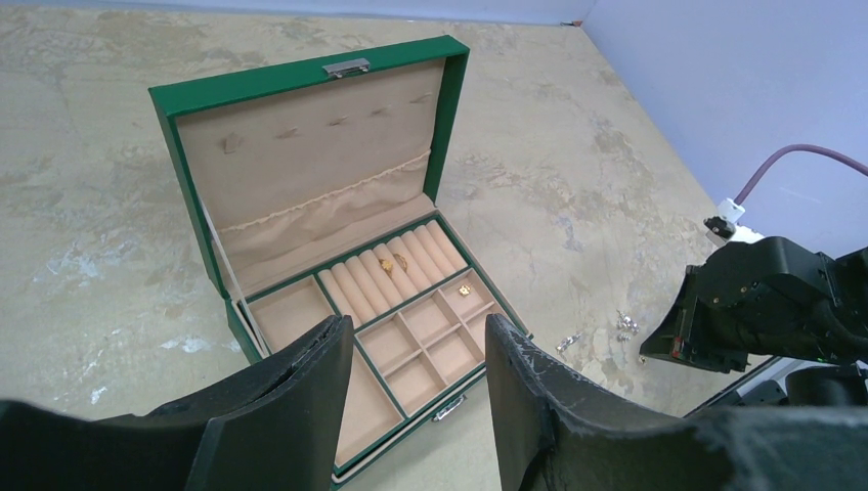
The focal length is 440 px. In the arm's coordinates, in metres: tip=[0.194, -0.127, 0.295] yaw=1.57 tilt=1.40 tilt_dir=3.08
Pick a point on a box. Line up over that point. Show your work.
Box: at (308, 140)
Spot straight below the gripper: (323, 445)
Gap right in the picture ≈ -0.054 m
Gap up in the picture ≈ 0.183 m
Picture right, in the arm's axes = (cos(yaw), sin(yaw)) = (cos(1.57), sin(1.57)) = (0.001, 1.000)
Picture up, in the arm's axes = (-sin(yaw), cos(yaw)) = (-1.000, 0.001)
Move = gap right × picture right + gap up × picture up = -0.054 × (0.001, 1.000) + 0.183 × (-1.000, 0.001) = (-0.183, -0.054) m
Goal = tip + move = (0.194, -0.127) + (-0.183, -0.054) = (0.011, -0.181) m
Length of the move = √((-0.183)² + (-0.054)²) = 0.191 m
Lined up to begin with (within 0.02 m)? 0.191 ≥ 0.02, so no
